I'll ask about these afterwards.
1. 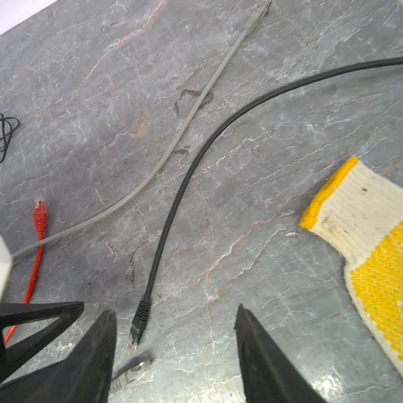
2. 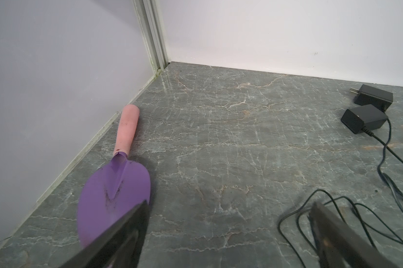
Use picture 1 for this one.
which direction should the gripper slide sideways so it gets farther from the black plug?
right
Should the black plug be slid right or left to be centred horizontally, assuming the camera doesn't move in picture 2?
left
